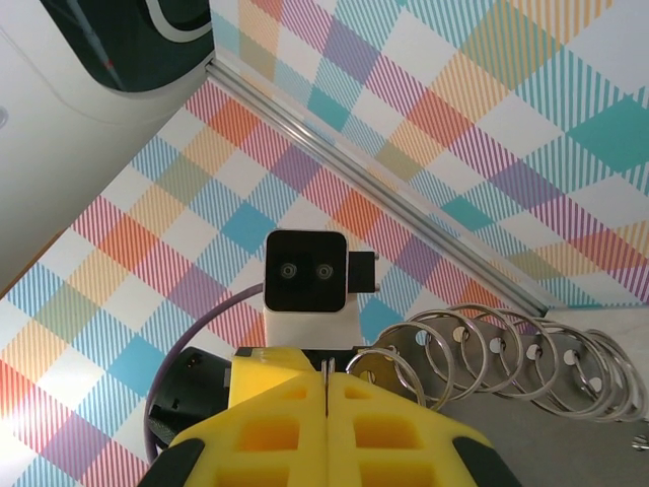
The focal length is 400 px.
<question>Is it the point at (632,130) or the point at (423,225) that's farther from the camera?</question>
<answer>The point at (423,225), it's more distant.</answer>
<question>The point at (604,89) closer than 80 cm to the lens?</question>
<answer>Yes.</answer>
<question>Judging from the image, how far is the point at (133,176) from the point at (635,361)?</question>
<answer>~97.3 cm</answer>
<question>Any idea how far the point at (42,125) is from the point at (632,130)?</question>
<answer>I get 248.6 cm.</answer>
